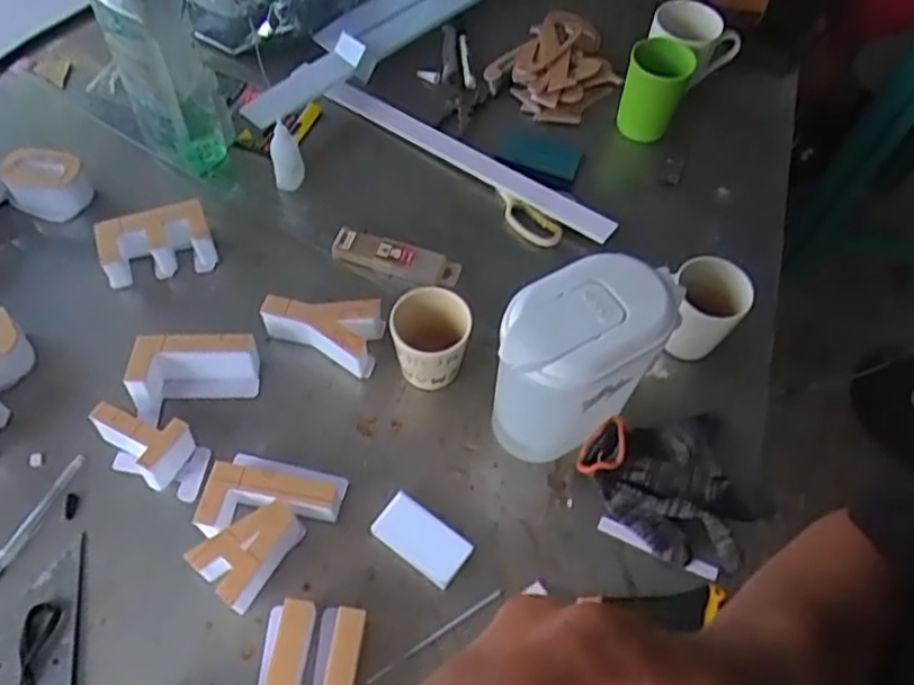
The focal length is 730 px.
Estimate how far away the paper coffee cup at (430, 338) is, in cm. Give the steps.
Edge pixels: (430, 286), (430, 391)
Real span ≈ 10.2 cm
Apparent span = 391 − 286 = 105 px
Distance = focal length × real span / apparent span = 730 × 10.2 / 105 = 70.9 cm
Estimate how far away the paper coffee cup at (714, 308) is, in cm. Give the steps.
Edge pixels: (699, 255), (699, 359)
Real span ≈ 10.5 cm
Apparent span = 359 − 255 = 104 px
Distance = focal length × real span / apparent span = 730 × 10.5 / 104 = 73.7 cm
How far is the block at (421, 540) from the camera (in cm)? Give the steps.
Edge pixels: (383, 509), (459, 569)
Real span ≈ 8.6 cm
Apparent span = √((459 − 383)² + (569 − 509)²) = 97 px
Distance = focal length × real span / apparent span = 730 × 8.6 / 97 = 64.7 cm
